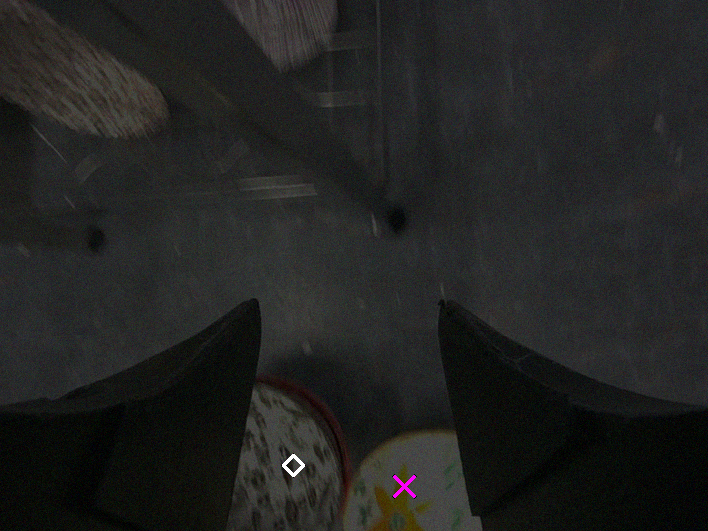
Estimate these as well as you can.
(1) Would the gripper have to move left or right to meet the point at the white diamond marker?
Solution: left
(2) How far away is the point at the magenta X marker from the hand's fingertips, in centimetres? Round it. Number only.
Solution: 21
